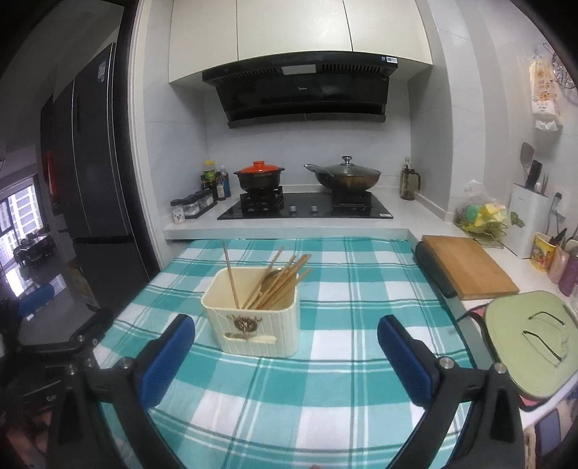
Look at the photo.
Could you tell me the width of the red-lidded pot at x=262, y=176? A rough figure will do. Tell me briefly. The red-lidded pot at x=262, y=176 measures 20 centimetres across.
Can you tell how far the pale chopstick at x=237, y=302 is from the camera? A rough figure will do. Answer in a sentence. The pale chopstick at x=237, y=302 lies at roughly 43 centimetres from the camera.
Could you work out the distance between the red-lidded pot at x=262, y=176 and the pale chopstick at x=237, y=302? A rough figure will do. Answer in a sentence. The pale chopstick at x=237, y=302 lies at a distance from the red-lidded pot at x=262, y=176 of about 70 centimetres.
